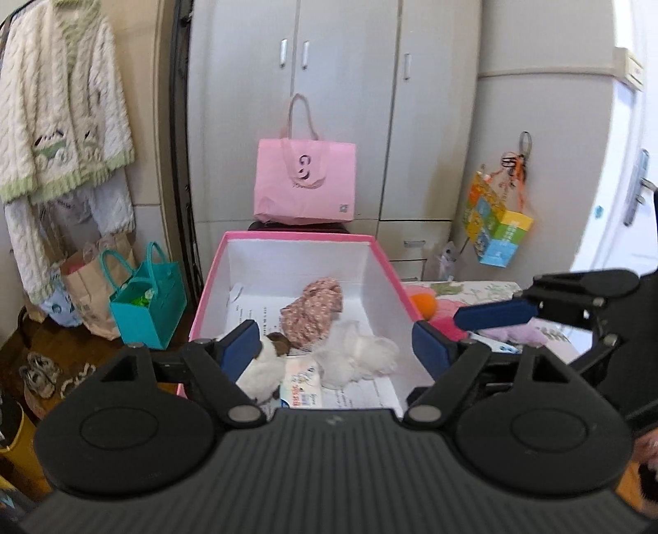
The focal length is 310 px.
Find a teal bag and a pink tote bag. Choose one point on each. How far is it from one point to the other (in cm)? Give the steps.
Teal bag: at (151, 323), depth ≈ 83.1 cm
Pink tote bag: at (304, 178), depth ≈ 93.0 cm
Difference across the image ≈ 66.3 cm
Depth difference = 93.0 - 83.1 = 9.9 cm
Straight-line distance = √(difference across the image² + depth difference²) = √(66.3² + 9.9²) = 67.0 cm
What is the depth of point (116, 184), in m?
0.938
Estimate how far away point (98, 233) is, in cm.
104.3
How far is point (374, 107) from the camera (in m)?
0.965
